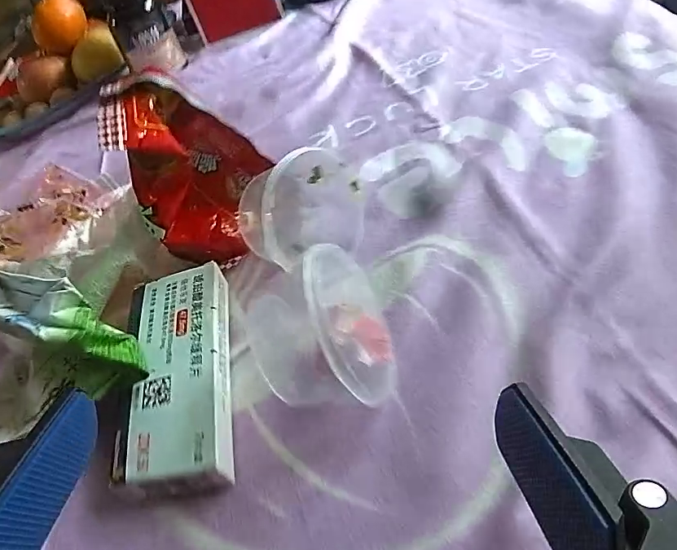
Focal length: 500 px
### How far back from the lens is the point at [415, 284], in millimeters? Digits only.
206

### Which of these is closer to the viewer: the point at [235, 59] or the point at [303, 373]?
point at [303, 373]

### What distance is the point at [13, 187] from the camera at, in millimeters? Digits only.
398

